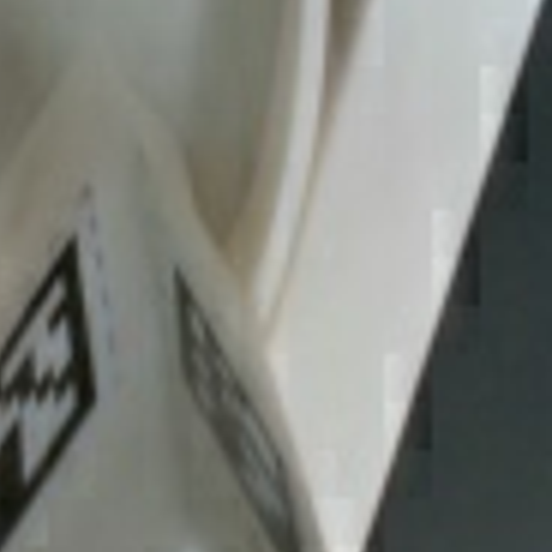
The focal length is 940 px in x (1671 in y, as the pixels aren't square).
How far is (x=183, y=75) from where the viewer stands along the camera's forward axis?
14.6cm

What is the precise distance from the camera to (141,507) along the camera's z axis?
0.258 ft

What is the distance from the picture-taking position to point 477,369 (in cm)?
16.9

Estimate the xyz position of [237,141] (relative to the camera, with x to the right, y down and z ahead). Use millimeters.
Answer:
(-6, -11, 143)

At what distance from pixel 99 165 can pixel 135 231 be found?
0.014 meters

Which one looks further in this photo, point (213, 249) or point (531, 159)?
point (531, 159)

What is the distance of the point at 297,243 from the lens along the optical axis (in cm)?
13.0

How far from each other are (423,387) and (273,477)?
0.223 ft

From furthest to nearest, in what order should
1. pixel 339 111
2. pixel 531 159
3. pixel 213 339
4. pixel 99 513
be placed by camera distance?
1. pixel 531 159
2. pixel 339 111
3. pixel 213 339
4. pixel 99 513

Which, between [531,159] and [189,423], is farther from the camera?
[531,159]

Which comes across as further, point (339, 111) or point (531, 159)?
point (531, 159)

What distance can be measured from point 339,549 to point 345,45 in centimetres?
4.1

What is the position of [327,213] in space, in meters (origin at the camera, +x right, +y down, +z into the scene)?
(0.007, -0.005, 0.130)

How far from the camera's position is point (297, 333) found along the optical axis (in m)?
0.132

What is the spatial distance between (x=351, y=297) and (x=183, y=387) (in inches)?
1.90

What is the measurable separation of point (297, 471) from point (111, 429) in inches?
1.46

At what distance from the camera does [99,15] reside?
14.4 cm

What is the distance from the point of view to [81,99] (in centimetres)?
12.4

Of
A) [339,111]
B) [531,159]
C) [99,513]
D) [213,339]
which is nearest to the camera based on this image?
[99,513]

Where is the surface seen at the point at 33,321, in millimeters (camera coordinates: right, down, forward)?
(-28, 3, 107)

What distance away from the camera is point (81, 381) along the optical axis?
0.094 meters

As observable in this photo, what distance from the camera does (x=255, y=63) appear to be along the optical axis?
0.141 metres
